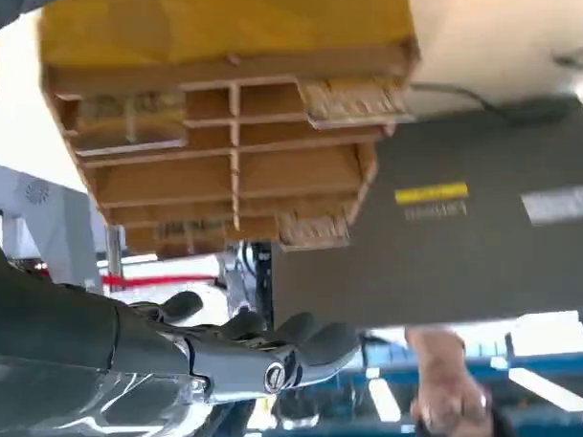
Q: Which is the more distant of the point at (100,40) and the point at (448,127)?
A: The point at (448,127)
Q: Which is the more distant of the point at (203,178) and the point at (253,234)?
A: The point at (253,234)
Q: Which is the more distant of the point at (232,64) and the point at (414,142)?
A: The point at (414,142)
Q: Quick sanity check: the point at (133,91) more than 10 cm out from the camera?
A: Yes
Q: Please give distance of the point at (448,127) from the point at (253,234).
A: 29.7 cm
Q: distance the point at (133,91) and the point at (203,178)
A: 10.5 cm
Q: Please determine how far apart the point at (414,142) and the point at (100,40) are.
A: 39.0 cm
